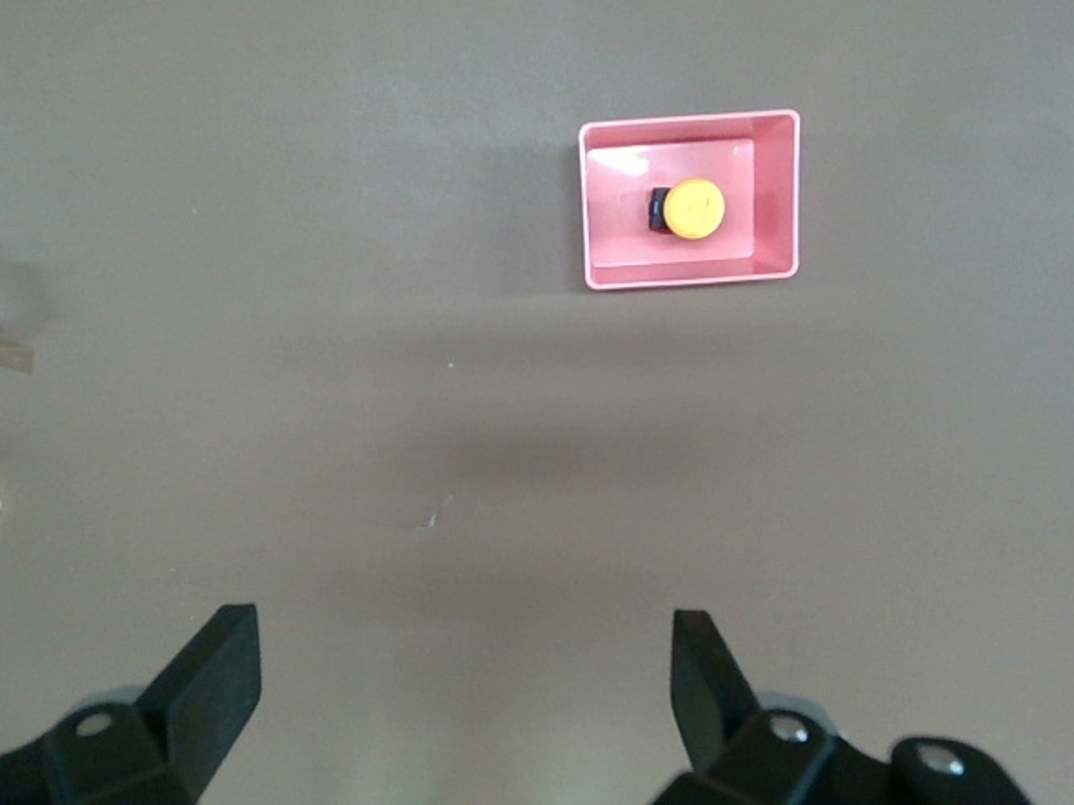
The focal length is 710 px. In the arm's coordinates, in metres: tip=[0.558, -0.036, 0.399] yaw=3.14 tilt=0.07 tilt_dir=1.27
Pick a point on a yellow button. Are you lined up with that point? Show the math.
Yellow button: at (693, 206)
Spot straight below the gripper: (510, 353)
Offset right in the picture ≈ 0.122 m
Offset up in the picture ≈ 0.109 m
Picture right, in the arm's axes = (cos(yaw), sin(yaw)) = (cos(3.14), sin(3.14)) = (-1.000, 0.002)
Picture up, in the arm's axes = (-sin(yaw), cos(yaw)) = (-0.002, -1.000)
Move = offset right × picture right + offset up × picture up = 0.122 × (-1.000, 0.002) + 0.109 × (-0.002, -1.000) = (-0.122, -0.109) m
New position = tip + move = (0.558, -0.036) + (-0.122, -0.109) = (0.436, -0.145) m
Distance to move = √((-0.122)² + (-0.109)²) = 0.164 m
Lined up (within 0.02 m)? 0.164 ≥ 0.02, so no
